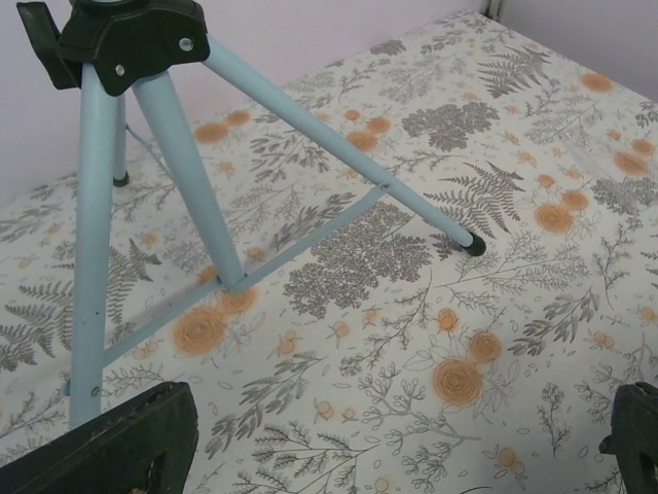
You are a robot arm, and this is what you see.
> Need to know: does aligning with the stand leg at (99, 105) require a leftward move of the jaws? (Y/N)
Y
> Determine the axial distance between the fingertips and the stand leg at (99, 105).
approx. 0.120 m
